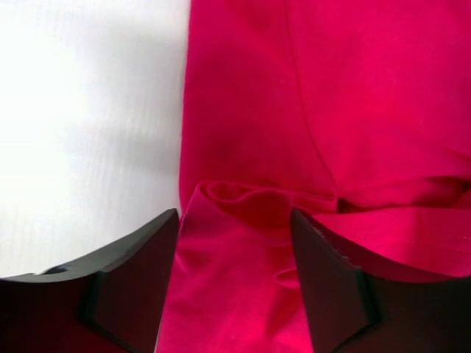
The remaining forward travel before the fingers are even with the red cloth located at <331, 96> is 0.055 metres.
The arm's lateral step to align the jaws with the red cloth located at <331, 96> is 0.059 metres right.
